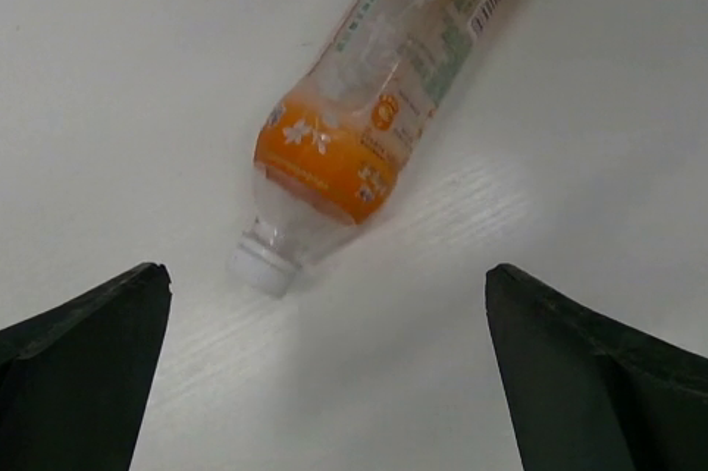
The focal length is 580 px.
Q1. Looking down the gripper's axis, how far ahead of the tips is the labelled bottle located at 337,143? Answer in a sentence.
A1. Along where the gripper points, the separation between its tips and the labelled bottle located at 337,143 is 8.1 cm.

Q2. Does the hand's line of travel pass the labelled bottle located at 337,143 at a distance of 1.4 cm or less? Yes or no?
A2. no

